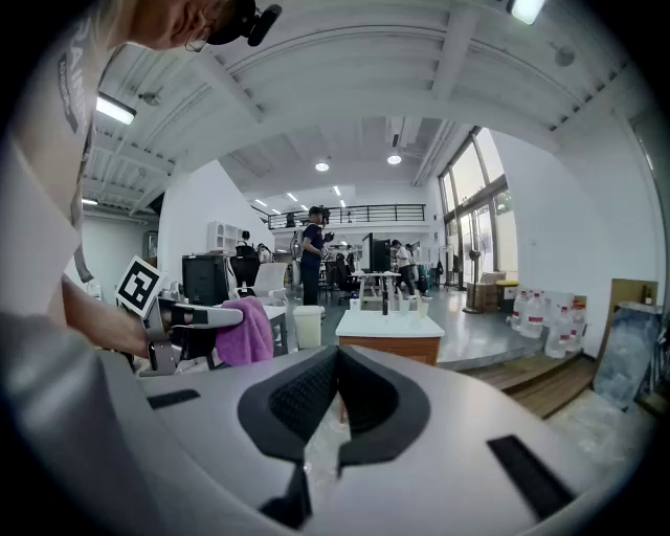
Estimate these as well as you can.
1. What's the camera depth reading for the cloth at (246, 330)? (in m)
0.23 m
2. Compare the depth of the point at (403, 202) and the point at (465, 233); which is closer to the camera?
the point at (465, 233)
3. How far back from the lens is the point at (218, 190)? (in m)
3.05 m
